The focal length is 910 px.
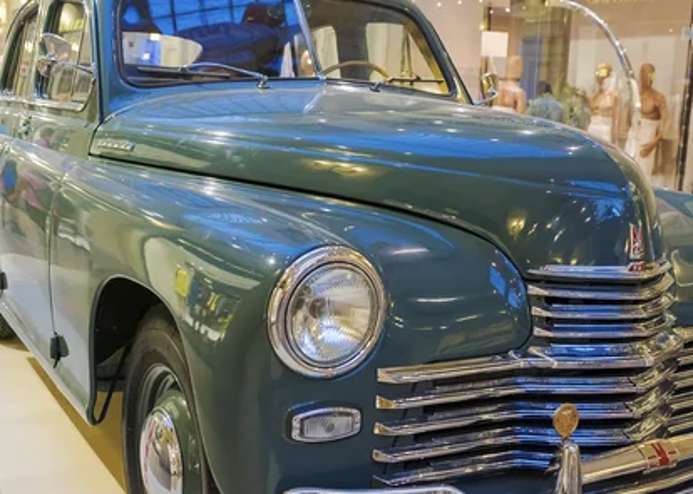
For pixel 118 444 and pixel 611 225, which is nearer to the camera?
pixel 611 225

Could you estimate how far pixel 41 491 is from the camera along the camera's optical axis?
8.80 feet

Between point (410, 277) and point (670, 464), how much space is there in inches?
26.8

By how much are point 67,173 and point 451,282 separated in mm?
1394

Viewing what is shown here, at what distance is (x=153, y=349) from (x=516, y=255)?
838 mm

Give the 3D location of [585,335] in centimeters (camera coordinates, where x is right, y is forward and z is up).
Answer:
(49, 185, -18)

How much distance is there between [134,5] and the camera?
9.57ft

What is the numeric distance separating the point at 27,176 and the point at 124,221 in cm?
108

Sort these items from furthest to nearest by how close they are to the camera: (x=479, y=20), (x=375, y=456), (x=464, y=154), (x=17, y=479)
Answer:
(x=479, y=20)
(x=17, y=479)
(x=464, y=154)
(x=375, y=456)

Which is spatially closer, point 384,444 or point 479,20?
point 384,444

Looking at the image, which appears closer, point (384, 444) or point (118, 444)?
point (384, 444)

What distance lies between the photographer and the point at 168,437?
6.60 ft

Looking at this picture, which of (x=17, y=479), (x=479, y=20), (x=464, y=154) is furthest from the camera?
(x=479, y=20)

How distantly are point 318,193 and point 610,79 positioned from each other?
5.09 m

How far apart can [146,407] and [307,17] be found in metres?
1.48

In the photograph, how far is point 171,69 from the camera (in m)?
2.87

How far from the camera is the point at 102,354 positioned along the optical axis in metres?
2.43

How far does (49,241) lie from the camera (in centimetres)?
273

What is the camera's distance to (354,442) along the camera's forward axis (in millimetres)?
1703

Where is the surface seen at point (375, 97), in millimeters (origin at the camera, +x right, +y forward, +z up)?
(86, 2680, 433)

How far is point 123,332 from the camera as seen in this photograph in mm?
2450

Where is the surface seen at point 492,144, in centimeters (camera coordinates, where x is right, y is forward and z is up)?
(33, 206, 23)

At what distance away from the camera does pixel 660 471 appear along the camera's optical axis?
1.91 meters
